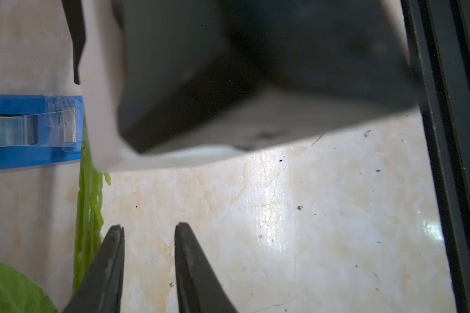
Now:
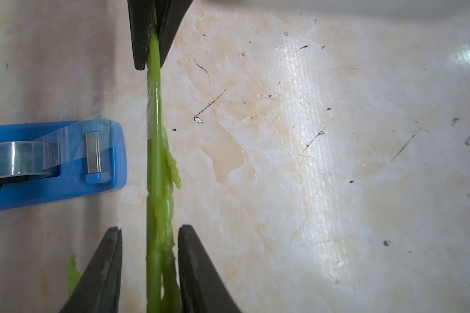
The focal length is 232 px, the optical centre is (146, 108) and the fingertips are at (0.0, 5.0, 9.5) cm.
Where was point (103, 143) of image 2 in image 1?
[79, 116]
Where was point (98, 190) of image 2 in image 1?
[72, 159]
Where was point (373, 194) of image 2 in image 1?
[296, 170]
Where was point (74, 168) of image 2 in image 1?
[50, 137]
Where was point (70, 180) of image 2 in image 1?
[46, 148]
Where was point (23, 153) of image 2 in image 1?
[4, 127]
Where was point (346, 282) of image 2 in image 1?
[267, 236]
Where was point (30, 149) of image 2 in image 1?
[11, 124]
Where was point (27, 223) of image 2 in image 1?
[3, 186]
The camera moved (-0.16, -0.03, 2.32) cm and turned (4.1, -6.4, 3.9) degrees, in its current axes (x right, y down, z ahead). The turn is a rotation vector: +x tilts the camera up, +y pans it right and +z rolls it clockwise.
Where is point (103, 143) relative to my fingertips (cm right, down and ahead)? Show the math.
Same point in image 1: (79, 116)
Lens distortion: small
With the camera's turn undone = (79, 116) rotated by (-4.1, 6.4, -3.9) degrees = (107, 136)
Shift in y = 136 - 143 = -7 px, too small to triangulate
Depth ≈ 15.7 cm
Right of the camera ≈ -3.0 cm
Down from the camera ≈ 2.2 cm
From the fingertips = (right, down, depth) - fingertips = (-3.0, 2.2, 15.7) - (0.0, 5.0, 9.5) = (-3.0, -2.8, 6.2) cm
Between the fingers? no
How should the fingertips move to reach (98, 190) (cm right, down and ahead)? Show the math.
Same point in image 1: (72, 159)
Lens distortion: small, but non-square pixels can throw off triangulation
Depth ≈ 17.0 cm
Right of the camera ≈ -3.5 cm
Down from the camera ≈ 5.7 cm
From the fingertips = (right, down, depth) - fingertips = (-3.5, 5.7, 17.0) - (0.0, 5.0, 9.5) = (-3.5, 0.7, 7.5) cm
Between the fingers? no
